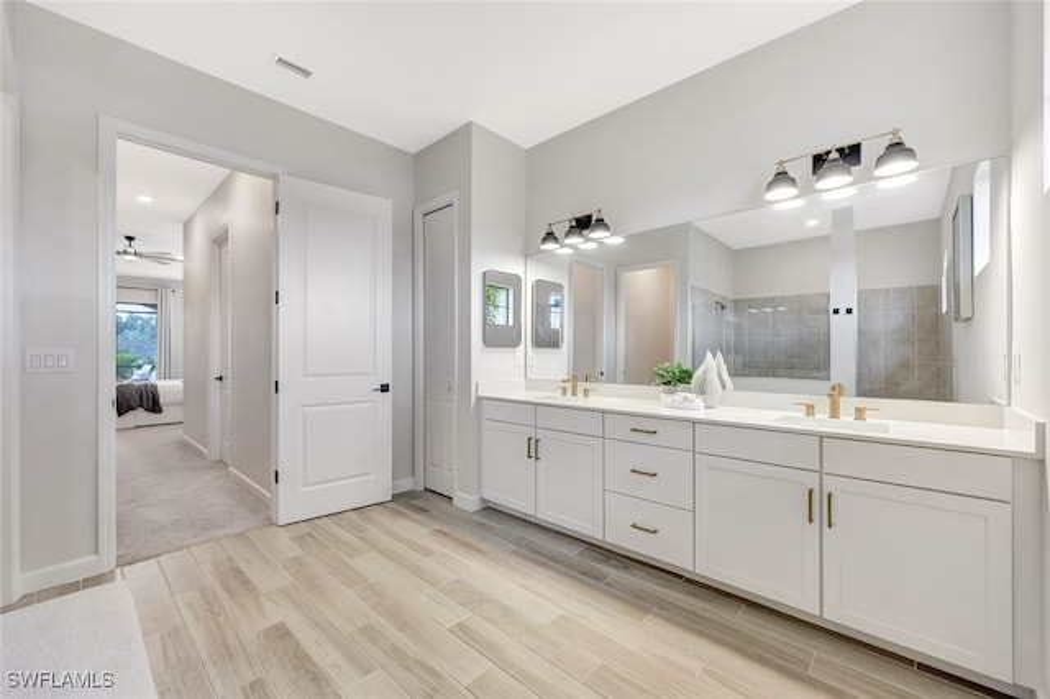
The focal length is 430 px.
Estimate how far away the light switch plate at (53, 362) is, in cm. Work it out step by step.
Edge pixels: (23, 361), (76, 359)
Real size ~ 26.0 cm
Size in pixels = sqrt((76 - 23)**2 + (361 - 359)**2) = 53 px
Depth = focal length * real size / size in pixels = 430 * 26.0 / 53 = 210.9 cm
